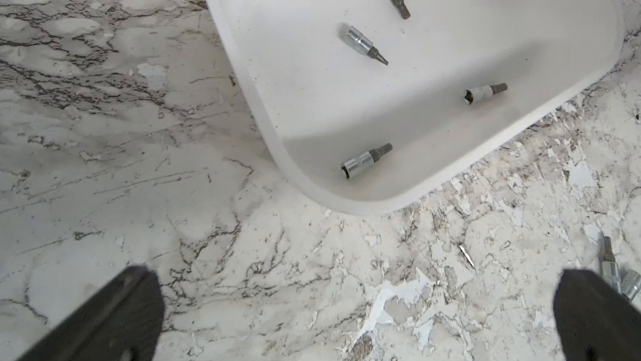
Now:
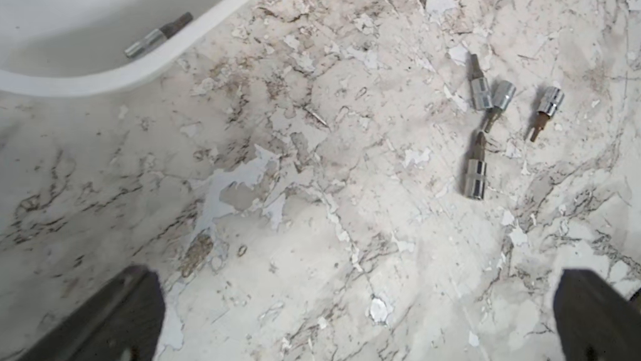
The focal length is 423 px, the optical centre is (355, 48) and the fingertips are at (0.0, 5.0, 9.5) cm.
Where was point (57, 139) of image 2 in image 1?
[282, 220]
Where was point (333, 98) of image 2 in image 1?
[482, 243]
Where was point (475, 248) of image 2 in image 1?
out of view
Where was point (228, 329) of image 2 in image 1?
out of view
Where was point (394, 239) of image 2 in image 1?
out of view
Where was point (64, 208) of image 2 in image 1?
[277, 279]
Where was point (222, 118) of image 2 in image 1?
[395, 237]
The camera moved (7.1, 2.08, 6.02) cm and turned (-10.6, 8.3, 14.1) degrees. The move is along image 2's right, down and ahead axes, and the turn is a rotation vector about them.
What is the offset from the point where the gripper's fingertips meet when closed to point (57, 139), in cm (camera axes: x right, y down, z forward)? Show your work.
Same point in image 1: (282, 220)
Lens distortion: small
With the camera's turn undone = (282, 220) rotated by (10.6, -8.3, -14.1) degrees = (258, 158)
Disparity in x = 258 - 57 = 201 px
Pixels from centre = 258 - 355 = -97 px
Depth = (focal length * move right - pixels from centre * move ahead) / disparity = (423 * 7.1 - (-97) * 6.02) / 201 = (3003.3 - (-583.94)) / 201 = 3587.24 / 201 = 17.8 cm
Right of the camera ~ -12.6 cm
Down from the camera ~ 3.6 cm
Offset = (right, down, depth) - fingertips = (-12.6, 3.6, 17.8) - (0.0, 5.0, 9.5) = (-12.6, -1.4, 8.3) cm
Between the fingers? no
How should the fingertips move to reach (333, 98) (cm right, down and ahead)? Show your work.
Same point in image 1: (482, 243)
Lens distortion: small
With the camera's turn undone = (482, 243) rotated by (10.6, -8.3, -14.1) degrees = (443, 125)
Disparity in x = 443 - 333 = 110 px
Pixels from centre = 443 - 355 = 88 px
Depth = (focal length * move right - pixels from centre * move ahead) / disparity = (423 * 7.1 - 88 * 6.02) / 110 = (3003.3 - 529.76) / 110 = 2473.54 / 110 = 22.5 cm
Right of the camera ~ -1.2 cm
Down from the camera ~ 2.5 cm
Offset = (right, down, depth) - fingertips = (-1.2, 2.5, 22.5) - (0.0, 5.0, 9.5) = (-1.2, -2.5, 13.0) cm
Between the fingers? no
